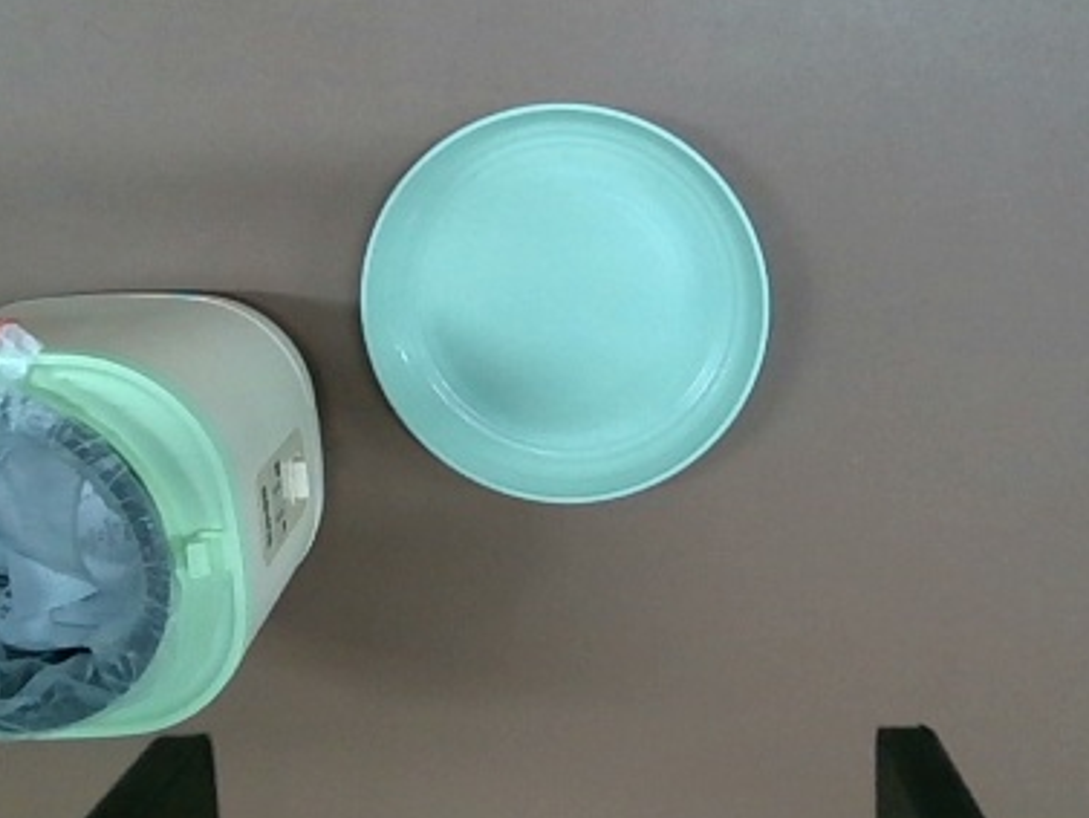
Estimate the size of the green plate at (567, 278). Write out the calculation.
Actual size ≈ 20.0 cm
Opposite edges: (362, 303), (769, 303)
Size in the image = 769 - 362 = 407 px
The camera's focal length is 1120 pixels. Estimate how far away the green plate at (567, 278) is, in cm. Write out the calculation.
Depth = focal length × actual size / size in the image = 1120 × 20.0 / 407 = 55.0 cm
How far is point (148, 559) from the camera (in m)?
0.413
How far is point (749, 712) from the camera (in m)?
0.620
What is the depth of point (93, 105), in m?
0.548
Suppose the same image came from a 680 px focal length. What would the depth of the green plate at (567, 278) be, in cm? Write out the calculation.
Depth = focal length × actual size / size in the image = 680 × 20.0 / 407 = 33.4 cm
